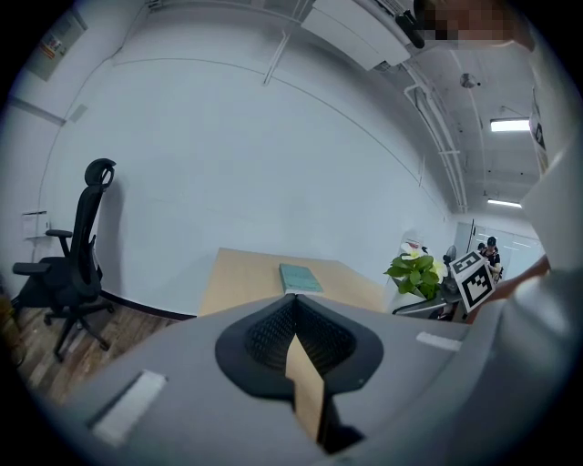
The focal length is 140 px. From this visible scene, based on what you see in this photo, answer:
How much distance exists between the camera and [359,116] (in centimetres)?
106.2

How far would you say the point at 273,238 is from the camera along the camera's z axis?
98.3cm

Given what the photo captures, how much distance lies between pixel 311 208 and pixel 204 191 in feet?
2.51

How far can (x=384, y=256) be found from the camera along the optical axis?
1.58 meters

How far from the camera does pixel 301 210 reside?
3.363 ft

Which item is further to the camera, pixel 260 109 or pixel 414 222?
pixel 414 222

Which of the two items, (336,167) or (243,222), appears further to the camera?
(336,167)

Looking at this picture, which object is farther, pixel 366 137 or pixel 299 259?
pixel 366 137

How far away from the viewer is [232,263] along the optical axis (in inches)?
25.74

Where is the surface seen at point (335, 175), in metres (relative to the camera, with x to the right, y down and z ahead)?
(0.359, -0.472, 1.076)

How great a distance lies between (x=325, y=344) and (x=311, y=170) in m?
1.07

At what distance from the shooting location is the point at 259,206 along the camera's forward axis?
2.971 ft

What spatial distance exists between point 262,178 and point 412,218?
87.97 inches

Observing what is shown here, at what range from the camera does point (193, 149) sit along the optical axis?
67.6 cm

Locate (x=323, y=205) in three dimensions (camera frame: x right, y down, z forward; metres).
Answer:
(0.252, -0.213, 1.085)

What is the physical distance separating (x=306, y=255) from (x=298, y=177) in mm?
615

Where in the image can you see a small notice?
[56, 42]

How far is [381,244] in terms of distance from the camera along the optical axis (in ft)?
4.89
